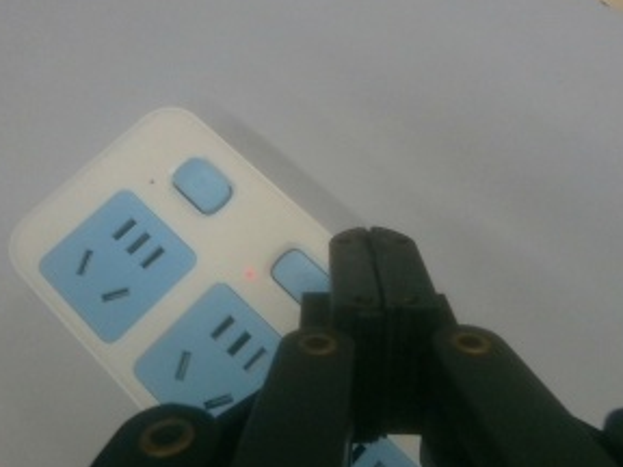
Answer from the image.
Operator: Taking depth into account, what's the distance between the spot at (615, 327) and the power strip at pixel (104, 258)?
Robot: 16.9 centimetres.
Operator: At what distance from the camera does the small red light at pixel (249, 271) appear?
Robot: 13.6 centimetres.
Operator: Which one is more distant from the lens: the spot at (85, 33) or the power strip at pixel (104, 258)?
Robot: The spot at (85, 33).
Operator: Quick one: depth of the spot at (425, 219)?
Robot: 17.2 centimetres.
Operator: Measure how much further back the spot at (511, 225) is relative to the spot at (267, 301).
Robot: 3.8 centimetres.
Operator: For the spot at (9, 303) and the spot at (139, 221), which is farther from the camera?
Robot: The spot at (9, 303).
